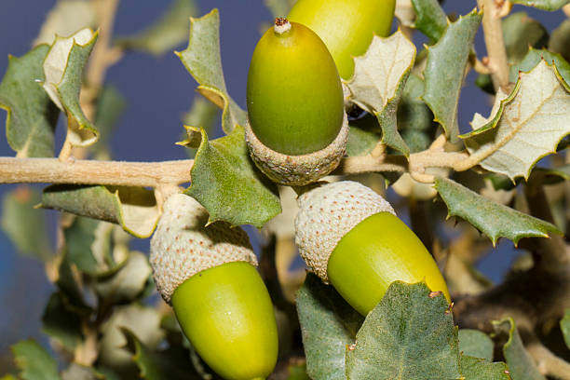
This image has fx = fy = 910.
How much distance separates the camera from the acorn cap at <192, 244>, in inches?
6.0 inches.

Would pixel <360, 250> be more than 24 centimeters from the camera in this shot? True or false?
False.

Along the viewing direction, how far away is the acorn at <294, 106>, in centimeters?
14.0 centimeters.

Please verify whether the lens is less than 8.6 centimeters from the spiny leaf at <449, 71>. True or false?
False.

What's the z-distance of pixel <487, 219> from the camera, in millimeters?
151 millimeters.

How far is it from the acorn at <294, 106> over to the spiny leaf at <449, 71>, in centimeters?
3.4 centimeters.

